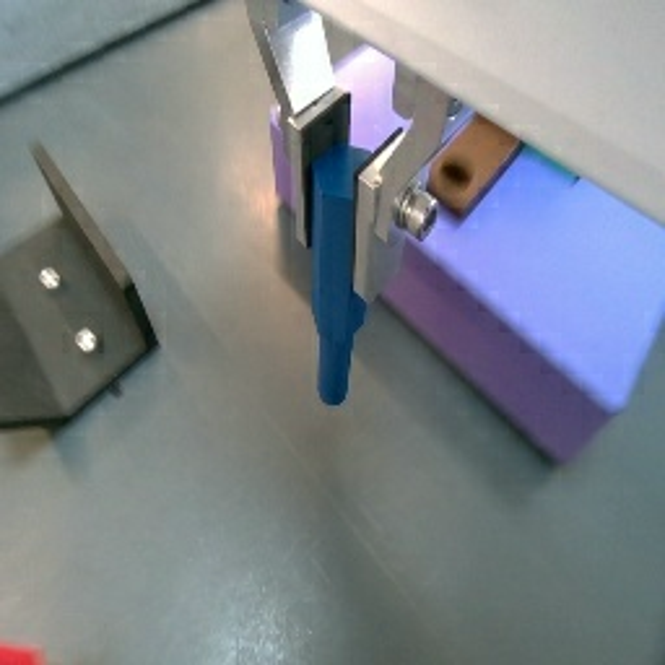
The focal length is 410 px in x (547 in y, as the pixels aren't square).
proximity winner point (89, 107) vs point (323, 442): point (323, 442)
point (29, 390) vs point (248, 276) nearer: point (29, 390)
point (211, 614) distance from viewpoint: 0.186 metres
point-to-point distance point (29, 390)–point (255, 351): 0.122 metres
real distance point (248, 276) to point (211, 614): 0.155 metres
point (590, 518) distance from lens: 0.208 metres
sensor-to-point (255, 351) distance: 0.249 metres
